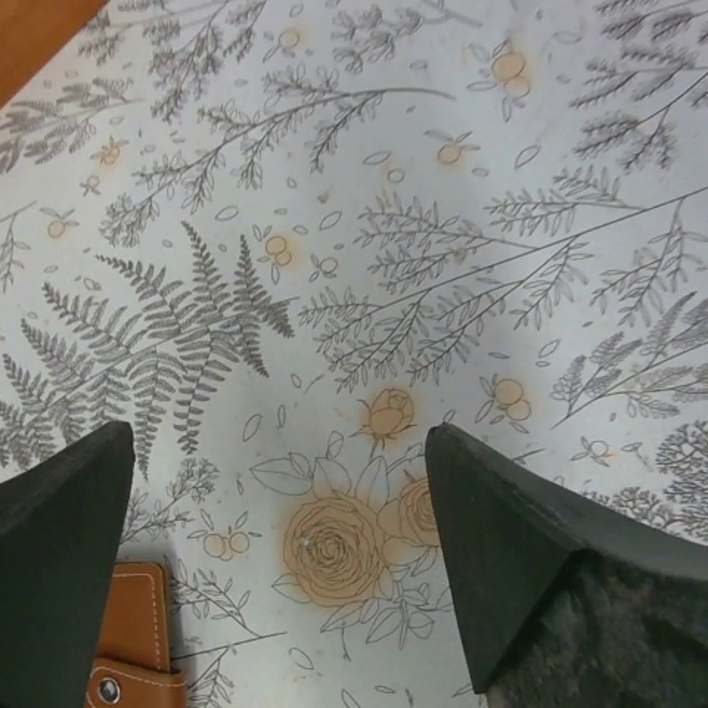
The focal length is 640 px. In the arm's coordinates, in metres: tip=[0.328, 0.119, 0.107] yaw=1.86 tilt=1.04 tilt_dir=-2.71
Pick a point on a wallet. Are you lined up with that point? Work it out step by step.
Wallet: at (134, 663)
Going straight down, the gripper lands at: (348, 446)
Error right in the picture ≈ -0.080 m
Error up in the picture ≈ -0.079 m
Picture right, in the arm's axes = (cos(yaw), sin(yaw)) = (cos(1.86), sin(1.86)) = (-0.285, 0.958)
Picture up, in the arm's axes = (-sin(yaw), cos(yaw)) = (-0.958, -0.285)
Move = error right × picture right + error up × picture up = -0.080 × (-0.285, 0.958) + (-0.079) × (-0.958, -0.285) = (0.098, -0.054) m
Target = tip + move = (0.328, 0.119) + (0.098, -0.054) = (0.426, 0.065) m
Distance to move = √(0.098² + (-0.054)²) = 0.112 m
Lined up (within 0.02 m)? 0.112 ≥ 0.02, so no
